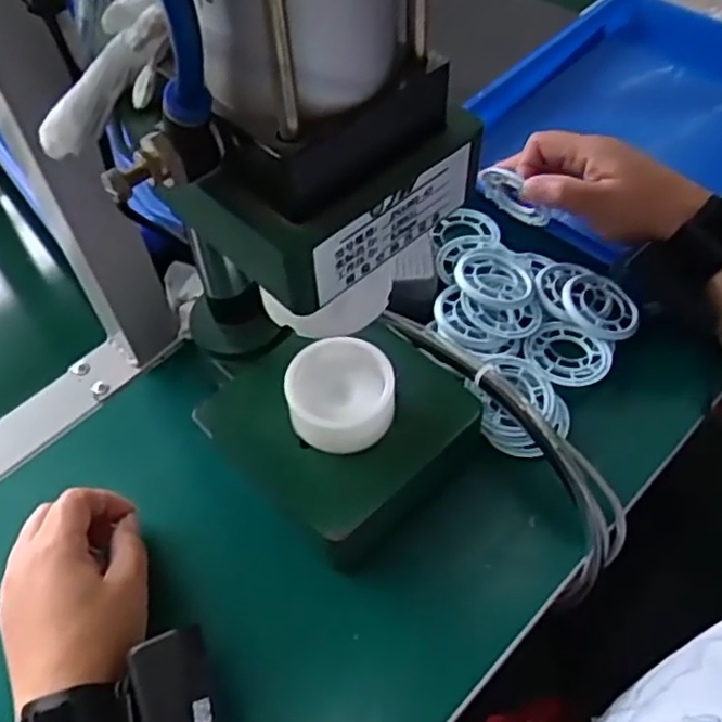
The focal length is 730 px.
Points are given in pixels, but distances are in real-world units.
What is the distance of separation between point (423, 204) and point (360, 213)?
3.4 centimetres

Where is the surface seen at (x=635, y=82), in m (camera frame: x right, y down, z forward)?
(0.286, -0.289, 0.765)

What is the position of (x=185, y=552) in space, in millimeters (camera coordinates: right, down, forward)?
(-107, 117, 450)

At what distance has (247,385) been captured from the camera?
1.519 ft

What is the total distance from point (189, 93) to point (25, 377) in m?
0.777

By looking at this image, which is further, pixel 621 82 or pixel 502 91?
pixel 621 82

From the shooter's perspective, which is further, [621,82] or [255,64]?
[621,82]

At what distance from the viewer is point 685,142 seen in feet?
2.706

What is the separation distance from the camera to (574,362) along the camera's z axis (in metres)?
0.505

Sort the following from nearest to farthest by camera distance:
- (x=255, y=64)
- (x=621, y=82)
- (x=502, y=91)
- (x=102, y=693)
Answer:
(x=255, y=64)
(x=102, y=693)
(x=502, y=91)
(x=621, y=82)

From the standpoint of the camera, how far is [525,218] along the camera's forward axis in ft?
1.791

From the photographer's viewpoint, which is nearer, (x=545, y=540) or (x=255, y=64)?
(x=255, y=64)

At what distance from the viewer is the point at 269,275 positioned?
25.2 cm

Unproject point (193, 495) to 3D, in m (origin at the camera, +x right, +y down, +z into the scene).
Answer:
(-0.105, 0.085, 0.461)

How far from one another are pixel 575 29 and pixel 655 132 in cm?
16.2

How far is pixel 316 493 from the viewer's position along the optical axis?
0.410 metres

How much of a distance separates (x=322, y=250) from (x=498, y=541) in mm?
273

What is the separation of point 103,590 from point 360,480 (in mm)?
143

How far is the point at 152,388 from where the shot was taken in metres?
0.505

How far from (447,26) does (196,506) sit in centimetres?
62.2

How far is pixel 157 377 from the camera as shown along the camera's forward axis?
511 millimetres

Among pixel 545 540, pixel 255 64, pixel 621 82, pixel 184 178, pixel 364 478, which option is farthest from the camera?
pixel 621 82

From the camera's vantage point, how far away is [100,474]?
48.0 centimetres
